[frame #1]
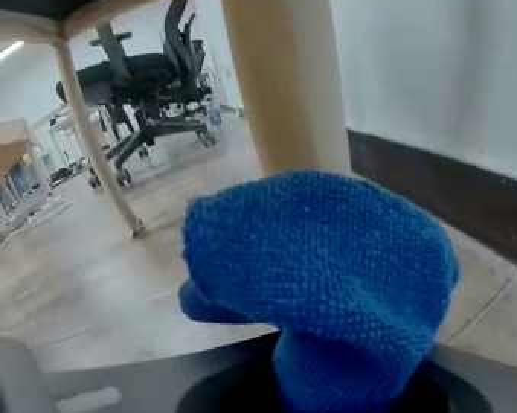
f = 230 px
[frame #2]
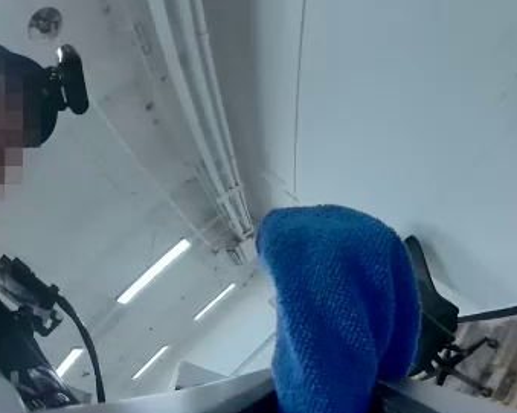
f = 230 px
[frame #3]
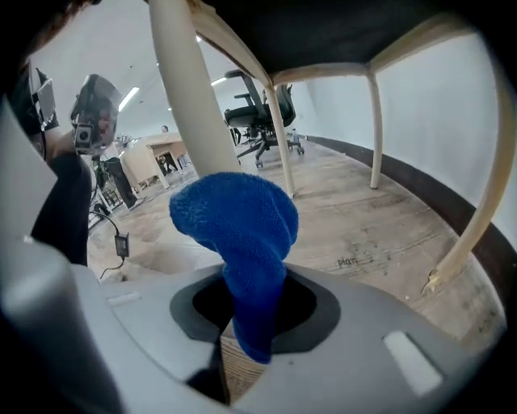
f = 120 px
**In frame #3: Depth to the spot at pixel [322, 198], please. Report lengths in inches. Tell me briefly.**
Roughly 14.8 inches.

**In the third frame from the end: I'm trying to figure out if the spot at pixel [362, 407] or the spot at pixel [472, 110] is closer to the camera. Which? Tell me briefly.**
The spot at pixel [362, 407], by the look of it.

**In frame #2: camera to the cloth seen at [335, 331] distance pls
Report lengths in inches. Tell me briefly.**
2.5 inches from the camera.

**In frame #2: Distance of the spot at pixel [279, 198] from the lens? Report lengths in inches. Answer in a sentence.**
I'd estimate 124.9 inches.

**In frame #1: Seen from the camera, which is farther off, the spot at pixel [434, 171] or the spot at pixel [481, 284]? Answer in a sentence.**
I'd go with the spot at pixel [434, 171].

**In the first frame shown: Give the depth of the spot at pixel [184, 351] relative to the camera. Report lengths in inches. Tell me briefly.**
7.9 inches.

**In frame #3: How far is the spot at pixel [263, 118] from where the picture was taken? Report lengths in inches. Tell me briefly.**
33.5 inches from the camera.

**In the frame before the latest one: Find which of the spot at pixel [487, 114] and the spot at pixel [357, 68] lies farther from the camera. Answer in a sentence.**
The spot at pixel [357, 68] is more distant.

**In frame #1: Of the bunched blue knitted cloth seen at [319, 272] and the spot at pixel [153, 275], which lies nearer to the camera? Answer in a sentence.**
The bunched blue knitted cloth seen at [319, 272] is nearer.

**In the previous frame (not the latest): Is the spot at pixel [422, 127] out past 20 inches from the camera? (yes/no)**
Yes

